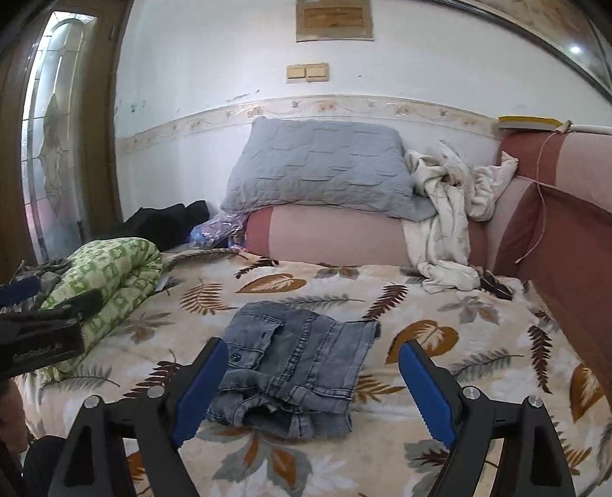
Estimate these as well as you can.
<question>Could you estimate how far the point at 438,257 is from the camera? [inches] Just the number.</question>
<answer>25.5</answer>
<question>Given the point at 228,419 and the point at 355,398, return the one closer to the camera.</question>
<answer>point at 228,419</answer>
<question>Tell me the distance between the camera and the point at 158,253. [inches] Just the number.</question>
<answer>24.7</answer>
